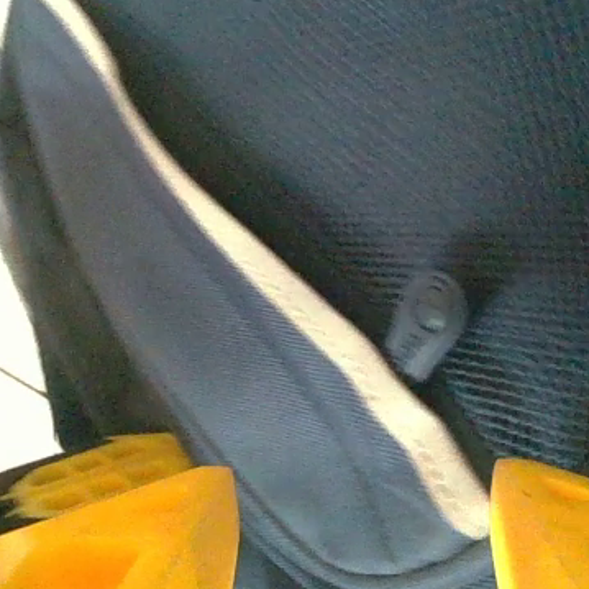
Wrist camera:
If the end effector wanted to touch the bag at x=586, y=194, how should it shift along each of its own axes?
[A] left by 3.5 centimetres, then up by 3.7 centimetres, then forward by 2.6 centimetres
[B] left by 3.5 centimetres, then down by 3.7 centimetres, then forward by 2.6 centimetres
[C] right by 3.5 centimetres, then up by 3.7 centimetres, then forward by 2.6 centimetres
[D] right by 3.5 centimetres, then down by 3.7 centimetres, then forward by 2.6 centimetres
C
